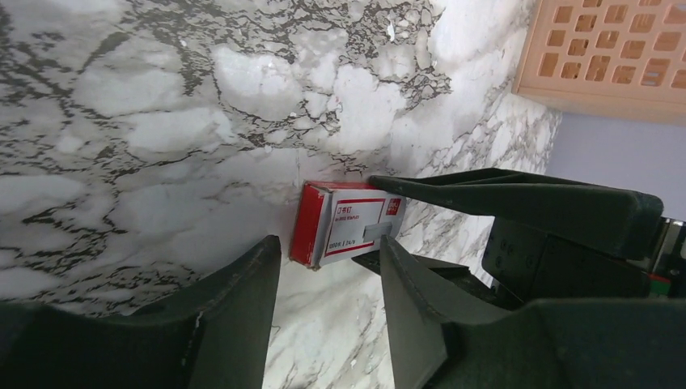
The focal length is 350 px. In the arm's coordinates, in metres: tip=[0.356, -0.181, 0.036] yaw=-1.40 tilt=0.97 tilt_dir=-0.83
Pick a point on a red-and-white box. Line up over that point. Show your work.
Red-and-white box: at (351, 212)
Going straight down, the gripper lands at: (318, 238)
Error right in the image ~ 0.021 m
Error up in the image ~ 0.005 m
Image right, in the arm's axes = (cos(yaw), sin(yaw)) = (cos(-1.40), sin(-1.40)) = (0.170, -0.985)
Image up, in the arm's axes = (-sin(yaw), cos(yaw)) = (0.985, 0.170)
Move = error right * image right + error up * image up = 0.021 * (0.170, -0.985) + 0.005 * (0.985, 0.170) = (0.008, -0.020) m
New position = tip + move = (0.356, -0.181) + (0.008, -0.020) = (0.364, -0.201) m
Distance to move = sqrt(0.008**2 + (-0.020)**2) = 0.022 m
Already lined up (within 0.02 m)? 0.022 >= 0.02, so no
